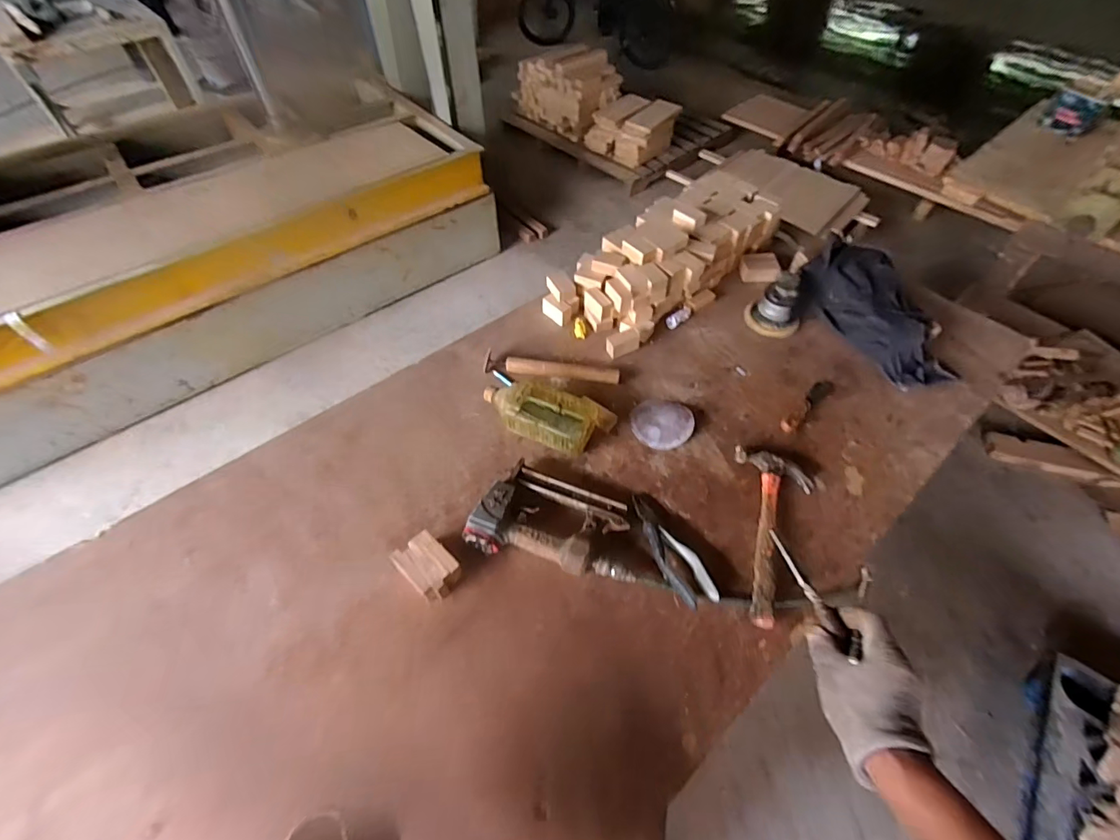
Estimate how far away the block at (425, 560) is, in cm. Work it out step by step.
Edge pixels: (406, 545), (449, 592)
Physical size across the view ≈ 9.7 cm
Apparent size = √((449 − 406)² + (592 − 545)²) = 64 px
Focal length ≈ 470 px
Depth = focal length × physical size ÷ apparent size = 470 × 9.7 ÷ 64 = 71.2 cm
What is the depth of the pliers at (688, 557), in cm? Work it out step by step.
Edge pixels: (634, 496), (714, 603)
Physical size across the view ≈ 20.8 cm
Apparent size = √((714 − 634)² + (603 − 496)²) = 134 px
Depth = focal length × physical size ÷ apparent size = 470 × 20.8 ÷ 134 = 73.0 cm
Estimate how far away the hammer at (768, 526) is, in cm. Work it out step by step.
Edge pixels: (756, 450), (771, 628)
Physical size across the view ≈ 28.4 cm
Apparent size = √((771 − 756)² + (628 − 450)²) = 179 px
Depth = focal length × physical size ÷ apparent size = 470 × 28.4 ÷ 179 = 74.6 cm
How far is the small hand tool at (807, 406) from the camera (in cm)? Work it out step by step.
Edge pixels: (830, 380), (783, 432)
Physical size across the view ≈ 13.5 cm
Apparent size = √((830 − 783)² + (432 − 380)²) = 70 px
Depth = focal length × physical size ÷ apparent size = 470 × 13.5 ÷ 70 = 90.6 cm
